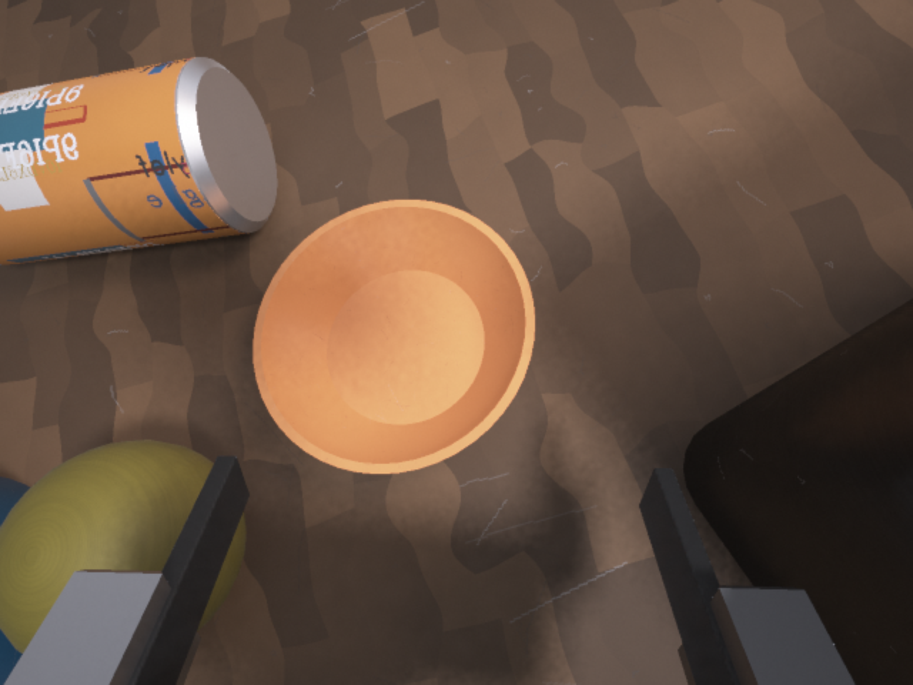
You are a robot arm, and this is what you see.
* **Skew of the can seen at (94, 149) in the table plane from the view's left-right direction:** 3°
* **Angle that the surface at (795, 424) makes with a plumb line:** 0°
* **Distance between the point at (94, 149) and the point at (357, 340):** 11.2cm
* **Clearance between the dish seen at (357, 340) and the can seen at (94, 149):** 2.6cm
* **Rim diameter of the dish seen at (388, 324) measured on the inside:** 9.6cm
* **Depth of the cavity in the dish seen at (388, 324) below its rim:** 2.1cm
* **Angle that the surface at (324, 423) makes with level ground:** 52°
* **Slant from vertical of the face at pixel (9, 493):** 2°
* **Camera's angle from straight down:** 21°
